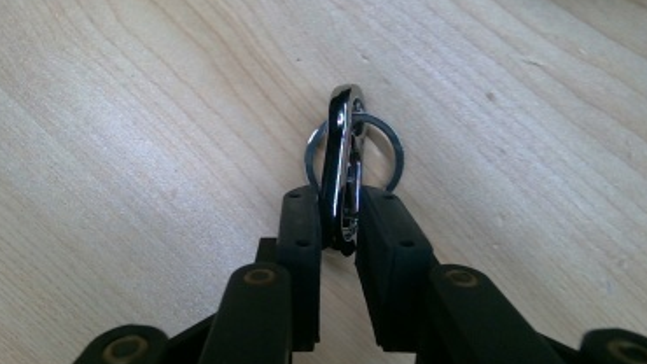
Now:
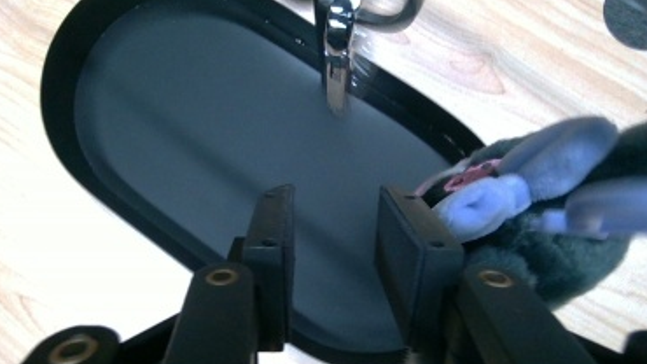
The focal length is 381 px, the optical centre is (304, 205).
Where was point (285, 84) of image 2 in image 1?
out of view
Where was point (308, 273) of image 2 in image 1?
out of view
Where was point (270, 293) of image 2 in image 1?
on the gripper
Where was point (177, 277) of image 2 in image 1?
out of view
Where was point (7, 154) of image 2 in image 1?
out of view
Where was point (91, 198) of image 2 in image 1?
out of view
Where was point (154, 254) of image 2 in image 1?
out of view
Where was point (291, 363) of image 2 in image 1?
out of view
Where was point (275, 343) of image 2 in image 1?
on the gripper
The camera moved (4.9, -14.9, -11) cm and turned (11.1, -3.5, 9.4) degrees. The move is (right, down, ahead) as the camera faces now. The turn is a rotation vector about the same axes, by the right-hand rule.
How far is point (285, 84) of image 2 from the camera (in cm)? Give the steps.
In image 1: out of view, so can't triangulate
Depth by eye ≈ 24.6 cm
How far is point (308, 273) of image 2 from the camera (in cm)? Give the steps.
In image 1: out of view, so can't triangulate
Depth by eye ≈ 23.5 cm
